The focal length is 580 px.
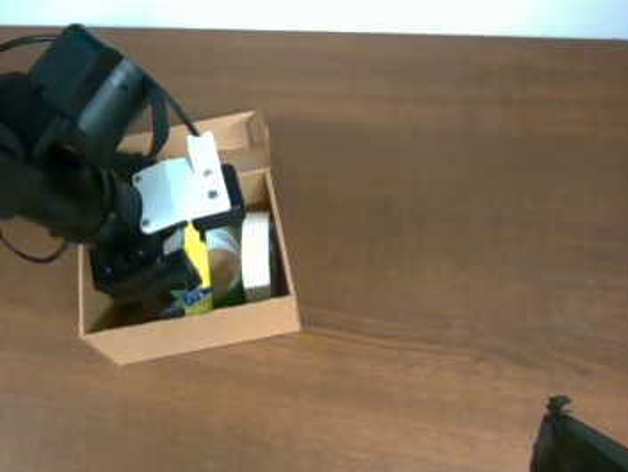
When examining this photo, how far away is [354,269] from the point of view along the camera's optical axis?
24.24 inches

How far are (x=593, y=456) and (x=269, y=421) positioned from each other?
0.49 metres

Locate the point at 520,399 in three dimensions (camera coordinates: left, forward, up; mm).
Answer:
(-187, 552, -150)

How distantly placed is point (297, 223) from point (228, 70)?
0.817 ft

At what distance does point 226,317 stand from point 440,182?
29.4 centimetres

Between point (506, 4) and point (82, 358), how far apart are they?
2.084 ft

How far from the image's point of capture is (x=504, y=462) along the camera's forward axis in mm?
528

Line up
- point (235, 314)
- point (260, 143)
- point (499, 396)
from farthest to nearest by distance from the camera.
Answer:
1. point (260, 143)
2. point (499, 396)
3. point (235, 314)

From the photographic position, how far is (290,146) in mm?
690

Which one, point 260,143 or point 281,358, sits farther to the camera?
point 260,143

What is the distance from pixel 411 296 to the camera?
60.1 cm

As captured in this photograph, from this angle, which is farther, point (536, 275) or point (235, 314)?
point (536, 275)

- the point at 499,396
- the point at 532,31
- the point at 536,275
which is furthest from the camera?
the point at 532,31

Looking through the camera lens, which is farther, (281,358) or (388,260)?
(388,260)

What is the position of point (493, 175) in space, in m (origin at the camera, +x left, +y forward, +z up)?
(-0.196, 0.663, 0.067)

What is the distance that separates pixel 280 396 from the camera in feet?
1.82

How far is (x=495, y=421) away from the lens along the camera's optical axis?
544mm

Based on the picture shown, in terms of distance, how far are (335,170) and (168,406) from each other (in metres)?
0.32

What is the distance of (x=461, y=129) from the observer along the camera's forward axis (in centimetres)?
69.4

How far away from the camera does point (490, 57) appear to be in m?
0.74

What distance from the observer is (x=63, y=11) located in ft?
2.57

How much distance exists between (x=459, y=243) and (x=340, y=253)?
0.12 meters

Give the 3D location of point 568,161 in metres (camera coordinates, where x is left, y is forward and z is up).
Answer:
(-0.278, 0.668, 0.083)
